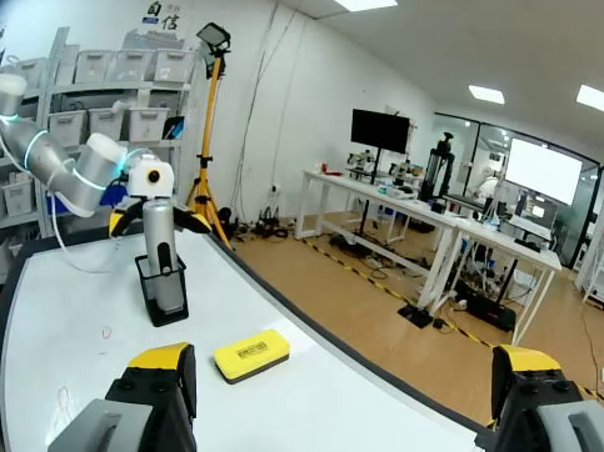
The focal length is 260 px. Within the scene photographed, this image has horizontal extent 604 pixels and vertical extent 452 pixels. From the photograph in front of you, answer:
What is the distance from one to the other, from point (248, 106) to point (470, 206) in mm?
2659

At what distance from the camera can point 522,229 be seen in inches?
52.47

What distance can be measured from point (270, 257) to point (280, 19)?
8.423ft

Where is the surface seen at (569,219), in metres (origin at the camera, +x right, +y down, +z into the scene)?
(5.230, -0.210, 3.188)

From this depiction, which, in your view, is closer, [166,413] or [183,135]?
[166,413]

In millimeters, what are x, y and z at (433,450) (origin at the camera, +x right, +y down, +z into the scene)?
(148, 279, 206)

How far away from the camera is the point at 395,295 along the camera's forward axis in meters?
2.005

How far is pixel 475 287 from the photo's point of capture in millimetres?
2163

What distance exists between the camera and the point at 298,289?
1958mm

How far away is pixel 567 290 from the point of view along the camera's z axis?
2172 millimetres

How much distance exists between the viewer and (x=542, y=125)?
10.943ft

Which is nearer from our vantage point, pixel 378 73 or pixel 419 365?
pixel 419 365

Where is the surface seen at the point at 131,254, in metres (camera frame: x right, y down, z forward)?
(-0.442, 0.066, 0.574)

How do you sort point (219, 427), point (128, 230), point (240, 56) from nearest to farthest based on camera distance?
point (219, 427)
point (128, 230)
point (240, 56)

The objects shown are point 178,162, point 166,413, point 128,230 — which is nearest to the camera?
point 166,413

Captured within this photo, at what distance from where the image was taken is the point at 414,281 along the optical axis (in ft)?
7.377

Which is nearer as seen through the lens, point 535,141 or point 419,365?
point 419,365

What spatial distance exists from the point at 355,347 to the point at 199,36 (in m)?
2.300

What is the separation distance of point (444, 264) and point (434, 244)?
168.7cm

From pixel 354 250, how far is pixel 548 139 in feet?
15.374

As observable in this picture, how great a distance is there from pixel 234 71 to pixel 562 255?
6394 mm

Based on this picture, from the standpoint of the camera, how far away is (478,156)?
4567 millimetres

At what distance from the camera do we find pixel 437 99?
15.742ft
